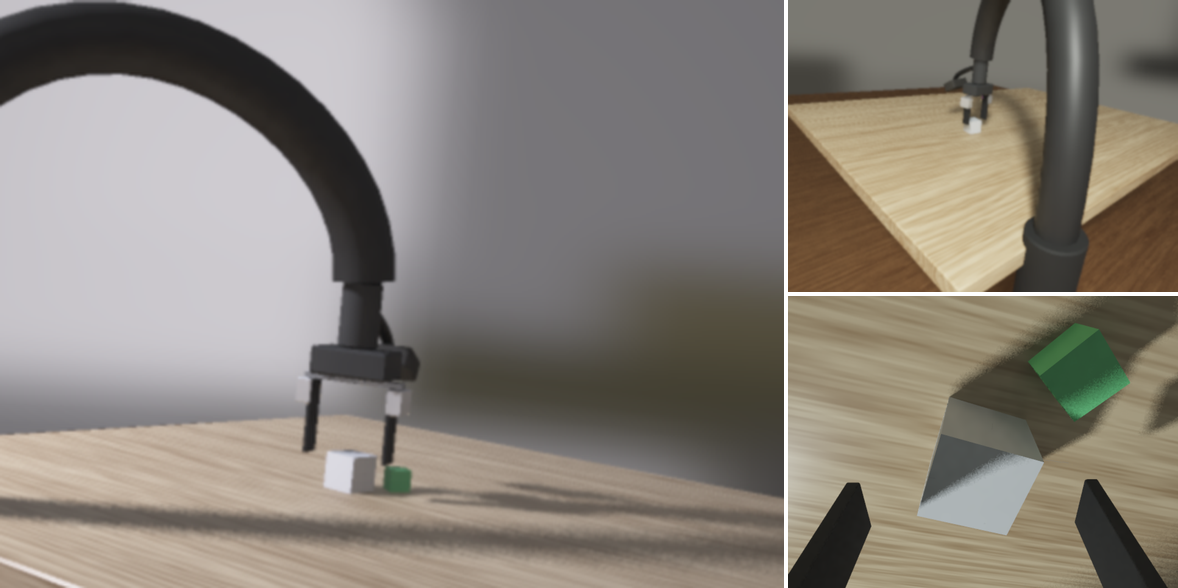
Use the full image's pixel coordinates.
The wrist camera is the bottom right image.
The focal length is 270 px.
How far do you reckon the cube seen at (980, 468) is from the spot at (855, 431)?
About 66 mm.
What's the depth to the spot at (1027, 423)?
About 120 mm.
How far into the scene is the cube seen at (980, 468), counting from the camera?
About 92 mm.
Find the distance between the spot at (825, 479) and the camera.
About 135 mm.
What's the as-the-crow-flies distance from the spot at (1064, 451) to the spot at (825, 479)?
About 118 mm.
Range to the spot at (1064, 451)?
About 132 mm.
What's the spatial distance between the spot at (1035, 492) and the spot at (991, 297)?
About 94 mm.
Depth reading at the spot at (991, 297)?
About 100 mm.
